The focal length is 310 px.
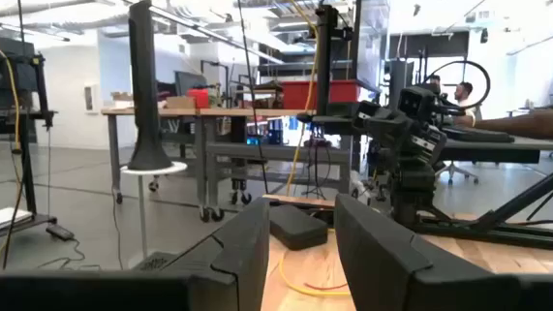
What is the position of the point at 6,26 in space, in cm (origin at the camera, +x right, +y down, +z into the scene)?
(-466.9, -222.6, 532.5)

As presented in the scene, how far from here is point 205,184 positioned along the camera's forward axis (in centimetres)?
282.1

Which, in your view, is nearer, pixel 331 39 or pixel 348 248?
pixel 348 248

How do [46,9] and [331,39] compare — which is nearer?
[331,39]

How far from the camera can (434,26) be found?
5309mm

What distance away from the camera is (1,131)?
218.6 cm

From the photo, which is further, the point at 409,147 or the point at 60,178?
the point at 60,178

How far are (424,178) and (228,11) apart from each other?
18.518ft

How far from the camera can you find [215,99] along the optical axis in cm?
290.1

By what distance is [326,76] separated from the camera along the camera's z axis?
1.158 meters

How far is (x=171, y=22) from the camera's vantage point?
18.718 ft

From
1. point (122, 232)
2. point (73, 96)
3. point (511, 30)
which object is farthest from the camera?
point (73, 96)

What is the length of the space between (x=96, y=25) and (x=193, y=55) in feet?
5.838

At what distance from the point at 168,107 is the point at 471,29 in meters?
5.342

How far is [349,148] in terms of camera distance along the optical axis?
7.626 feet

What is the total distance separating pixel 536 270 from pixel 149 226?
8.641 ft

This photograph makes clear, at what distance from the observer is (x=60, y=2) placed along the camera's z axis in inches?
209.25

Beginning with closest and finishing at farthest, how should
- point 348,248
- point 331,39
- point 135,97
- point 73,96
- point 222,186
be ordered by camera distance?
point 348,248 → point 331,39 → point 135,97 → point 222,186 → point 73,96

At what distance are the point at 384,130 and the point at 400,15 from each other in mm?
5352

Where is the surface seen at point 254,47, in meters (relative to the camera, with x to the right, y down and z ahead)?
(-0.403, -1.936, 5.656)

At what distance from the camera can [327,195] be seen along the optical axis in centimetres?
246.6

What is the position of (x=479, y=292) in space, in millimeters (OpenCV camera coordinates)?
(28, 19, 43)

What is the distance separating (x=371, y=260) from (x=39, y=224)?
303.2 cm
